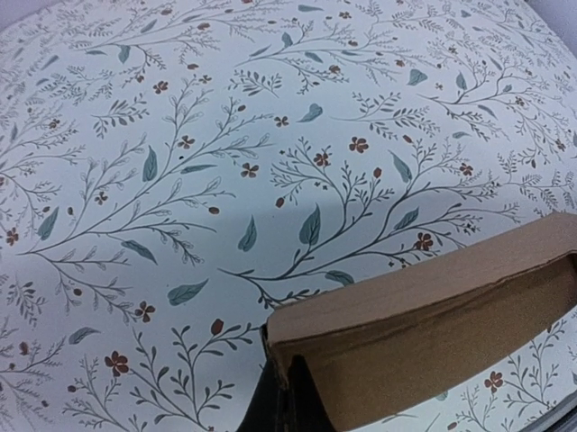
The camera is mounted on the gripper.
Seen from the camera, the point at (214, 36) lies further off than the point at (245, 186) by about 67mm.
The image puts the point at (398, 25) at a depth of 321mm.
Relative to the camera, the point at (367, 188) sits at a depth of 235mm.
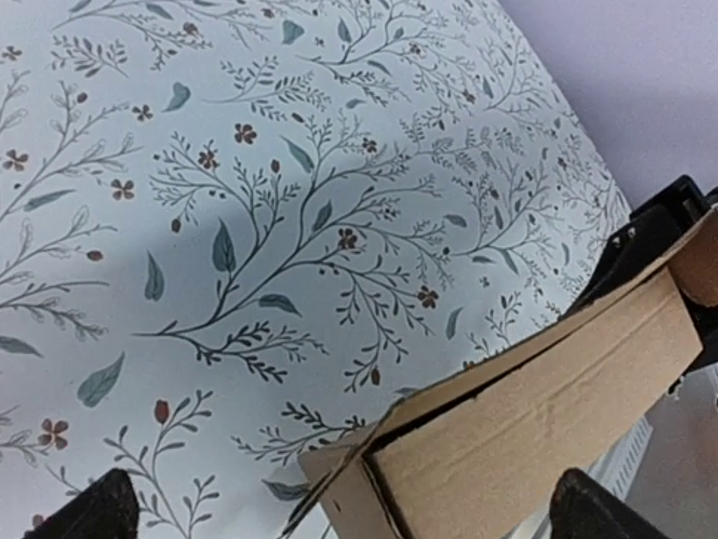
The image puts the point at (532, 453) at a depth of 161mm.
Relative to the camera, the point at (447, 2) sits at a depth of 561mm.
